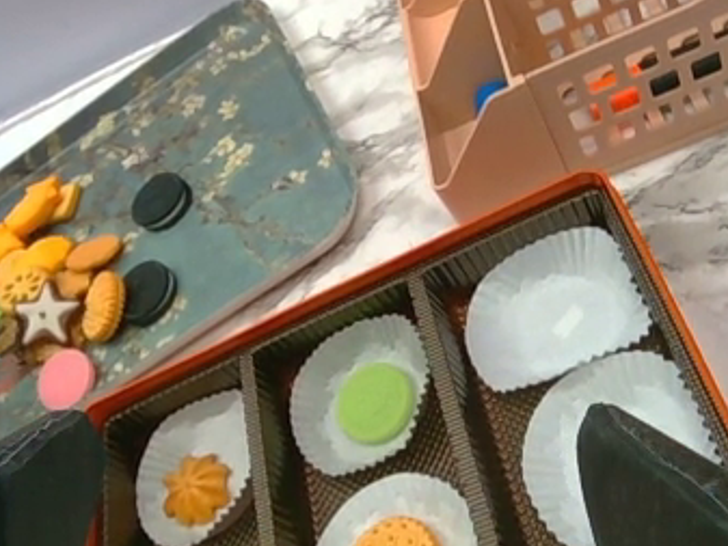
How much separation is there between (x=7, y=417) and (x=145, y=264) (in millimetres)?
149

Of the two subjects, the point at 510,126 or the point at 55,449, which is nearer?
the point at 55,449

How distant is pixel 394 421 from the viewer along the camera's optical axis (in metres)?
0.435

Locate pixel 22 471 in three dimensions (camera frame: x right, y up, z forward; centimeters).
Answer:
(-4.8, -2.8, 11.7)

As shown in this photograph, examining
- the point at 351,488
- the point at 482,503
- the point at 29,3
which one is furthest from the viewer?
the point at 29,3

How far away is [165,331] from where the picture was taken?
1.860ft

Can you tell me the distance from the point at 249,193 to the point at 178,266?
72 mm

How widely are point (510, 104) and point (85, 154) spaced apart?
1.437 feet

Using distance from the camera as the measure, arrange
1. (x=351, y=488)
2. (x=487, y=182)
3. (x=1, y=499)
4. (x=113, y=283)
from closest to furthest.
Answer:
(x=1, y=499)
(x=351, y=488)
(x=487, y=182)
(x=113, y=283)

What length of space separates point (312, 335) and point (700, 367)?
0.678 ft

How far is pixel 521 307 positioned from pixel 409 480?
0.107 m

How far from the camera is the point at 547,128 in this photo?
44.0cm

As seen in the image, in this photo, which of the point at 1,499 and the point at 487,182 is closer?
the point at 1,499

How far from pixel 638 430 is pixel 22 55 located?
79.2 centimetres

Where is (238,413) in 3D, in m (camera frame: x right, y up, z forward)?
(-0.073, -0.082, 0.488)

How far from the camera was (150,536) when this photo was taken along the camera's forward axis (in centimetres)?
46.0

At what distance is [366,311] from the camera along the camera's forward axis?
453 mm

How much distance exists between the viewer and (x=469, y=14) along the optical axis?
1.556ft

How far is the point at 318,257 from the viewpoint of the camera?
0.542m

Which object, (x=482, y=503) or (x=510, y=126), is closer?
(x=482, y=503)

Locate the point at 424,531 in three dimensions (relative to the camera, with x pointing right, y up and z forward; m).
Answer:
(0.028, -0.122, 0.391)

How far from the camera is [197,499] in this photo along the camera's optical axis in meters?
0.464

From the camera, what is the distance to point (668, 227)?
1.431 ft
